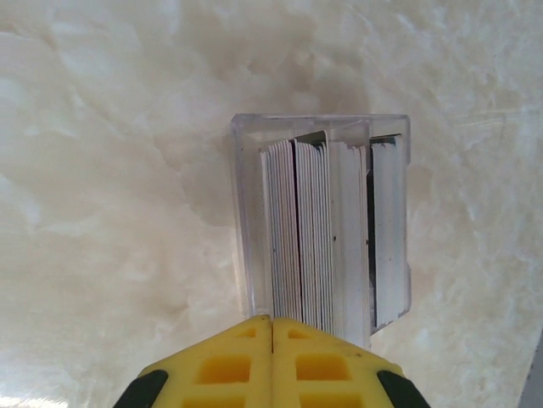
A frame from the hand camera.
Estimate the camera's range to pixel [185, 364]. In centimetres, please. 6.6 centimetres from the camera.
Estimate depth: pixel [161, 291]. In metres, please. It's 0.163 metres away.
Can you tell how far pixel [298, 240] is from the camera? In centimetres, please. 11.9 centimetres or so.
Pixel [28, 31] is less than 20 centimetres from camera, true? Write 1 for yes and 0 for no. 1
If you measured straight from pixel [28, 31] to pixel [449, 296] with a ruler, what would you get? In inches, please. ~12.2 inches
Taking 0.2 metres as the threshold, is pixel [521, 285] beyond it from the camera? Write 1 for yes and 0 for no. 1
